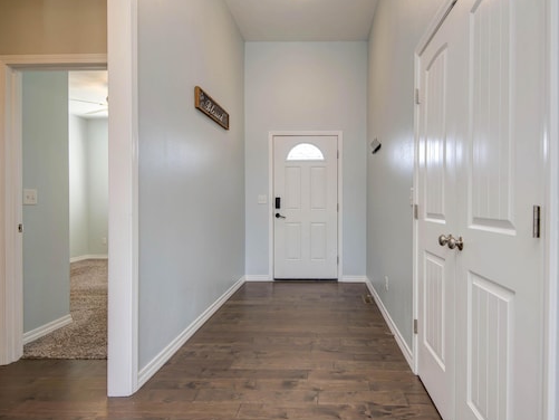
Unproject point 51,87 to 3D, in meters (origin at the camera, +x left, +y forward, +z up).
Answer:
(1.81, 2.66, 0.98)

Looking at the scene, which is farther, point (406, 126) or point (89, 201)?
point (89, 201)

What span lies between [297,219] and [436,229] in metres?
2.80

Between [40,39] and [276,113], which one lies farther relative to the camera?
[276,113]

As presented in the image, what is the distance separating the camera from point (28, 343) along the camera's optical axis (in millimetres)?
2437

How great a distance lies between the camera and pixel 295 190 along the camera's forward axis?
4237 millimetres

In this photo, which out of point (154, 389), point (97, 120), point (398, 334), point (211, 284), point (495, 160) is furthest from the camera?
point (97, 120)

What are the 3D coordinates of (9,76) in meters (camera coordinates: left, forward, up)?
(1.78, 2.22, 0.89)

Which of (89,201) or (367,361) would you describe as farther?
(89,201)

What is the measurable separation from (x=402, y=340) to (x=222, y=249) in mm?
1974

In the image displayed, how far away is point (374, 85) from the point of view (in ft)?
11.2

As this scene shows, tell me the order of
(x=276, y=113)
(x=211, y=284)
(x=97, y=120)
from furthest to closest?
1. (x=97, y=120)
2. (x=276, y=113)
3. (x=211, y=284)

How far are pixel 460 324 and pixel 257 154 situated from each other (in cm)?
342

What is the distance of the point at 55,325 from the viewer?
8.78 feet

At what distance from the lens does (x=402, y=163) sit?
6.94ft

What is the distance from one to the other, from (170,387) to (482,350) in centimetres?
160

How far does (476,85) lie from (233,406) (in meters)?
1.80

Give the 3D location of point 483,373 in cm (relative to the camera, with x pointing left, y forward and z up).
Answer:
(-72, 105, -58)

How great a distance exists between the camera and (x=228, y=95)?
3.51 metres

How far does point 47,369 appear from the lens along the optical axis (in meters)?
2.07

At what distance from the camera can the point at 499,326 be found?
0.95 m

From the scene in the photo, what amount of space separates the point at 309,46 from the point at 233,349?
372cm

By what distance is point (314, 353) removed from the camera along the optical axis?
2.14 m
